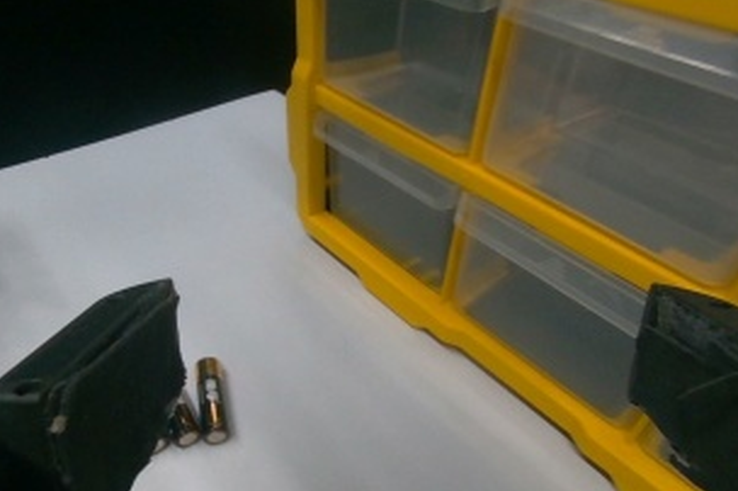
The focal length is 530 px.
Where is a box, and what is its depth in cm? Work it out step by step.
Position in the image: (668, 122)
Edges: (638, 245), (693, 28)
Size in pixels = √((693 - 638)² + (245 - 28)²) = 224 px
Physical size ≈ 7.9 cm
Distance = focal length · physical size / size in pixels = 530 · 7.9 / 224 = 18.7 cm
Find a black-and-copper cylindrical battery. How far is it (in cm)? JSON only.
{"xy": [209, 370], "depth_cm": 29.5}
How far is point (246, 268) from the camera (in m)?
0.377
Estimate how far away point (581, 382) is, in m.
0.264
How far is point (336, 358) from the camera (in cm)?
32.0
